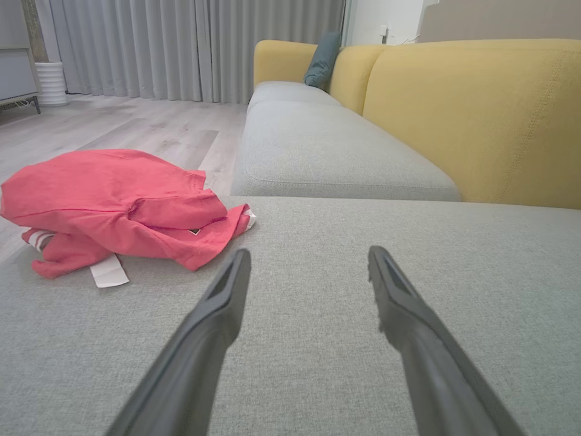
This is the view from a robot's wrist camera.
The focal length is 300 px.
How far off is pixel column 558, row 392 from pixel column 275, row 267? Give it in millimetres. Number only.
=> 258
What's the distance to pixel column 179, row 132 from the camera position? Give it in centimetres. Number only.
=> 226.6
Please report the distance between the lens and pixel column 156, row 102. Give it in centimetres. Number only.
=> 337.1
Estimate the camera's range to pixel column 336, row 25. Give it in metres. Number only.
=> 3.374
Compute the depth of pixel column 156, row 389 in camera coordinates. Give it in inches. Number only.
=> 2.3
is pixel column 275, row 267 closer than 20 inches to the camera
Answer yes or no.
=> yes
